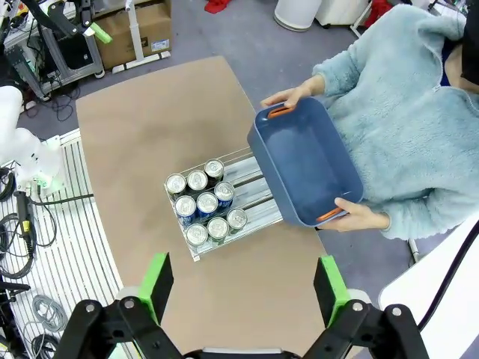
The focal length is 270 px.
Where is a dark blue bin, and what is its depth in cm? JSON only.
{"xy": [304, 162], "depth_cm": 67.2}
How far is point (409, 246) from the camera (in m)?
1.834
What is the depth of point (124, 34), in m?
1.616
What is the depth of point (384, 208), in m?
0.611
